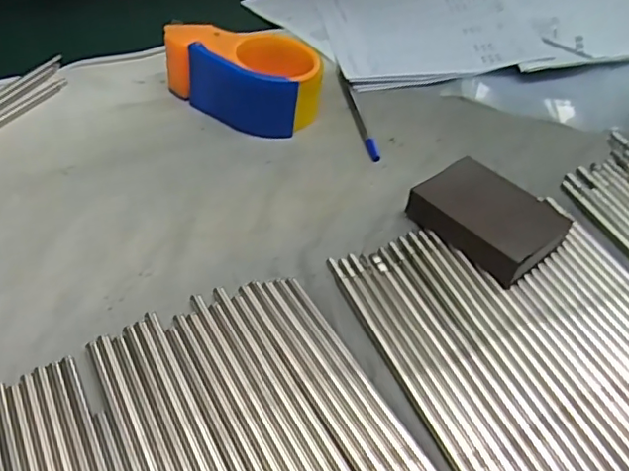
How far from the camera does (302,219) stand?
435 mm

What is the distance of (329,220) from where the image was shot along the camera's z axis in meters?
0.438

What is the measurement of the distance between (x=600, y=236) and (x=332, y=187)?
211 mm

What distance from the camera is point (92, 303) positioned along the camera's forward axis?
0.372m

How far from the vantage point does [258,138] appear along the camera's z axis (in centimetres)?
50.3

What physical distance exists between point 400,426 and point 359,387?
0.108ft

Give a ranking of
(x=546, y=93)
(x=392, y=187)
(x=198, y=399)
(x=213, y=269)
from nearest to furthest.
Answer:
1. (x=198, y=399)
2. (x=213, y=269)
3. (x=392, y=187)
4. (x=546, y=93)

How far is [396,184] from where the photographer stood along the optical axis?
474 millimetres

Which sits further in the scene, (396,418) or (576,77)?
(576,77)

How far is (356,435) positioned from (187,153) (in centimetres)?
27.5

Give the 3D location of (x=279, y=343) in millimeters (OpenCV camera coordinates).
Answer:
(-22, 68, 358)

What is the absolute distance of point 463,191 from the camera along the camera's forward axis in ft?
1.401

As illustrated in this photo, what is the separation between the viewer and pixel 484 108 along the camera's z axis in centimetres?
56.1

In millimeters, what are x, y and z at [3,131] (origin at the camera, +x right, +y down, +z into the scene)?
(-263, -88, 473)

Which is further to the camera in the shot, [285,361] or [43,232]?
[43,232]

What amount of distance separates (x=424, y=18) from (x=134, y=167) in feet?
1.272

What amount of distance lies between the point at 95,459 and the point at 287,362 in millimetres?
120

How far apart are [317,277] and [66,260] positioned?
0.176 meters

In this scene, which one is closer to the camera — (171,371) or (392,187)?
(171,371)

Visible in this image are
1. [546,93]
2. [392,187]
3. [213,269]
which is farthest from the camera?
[546,93]

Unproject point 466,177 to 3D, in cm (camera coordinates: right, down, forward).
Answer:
(11.6, -4.4, 44.0)

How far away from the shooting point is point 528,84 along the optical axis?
1.938ft

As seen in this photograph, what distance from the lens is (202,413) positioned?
32.5 centimetres
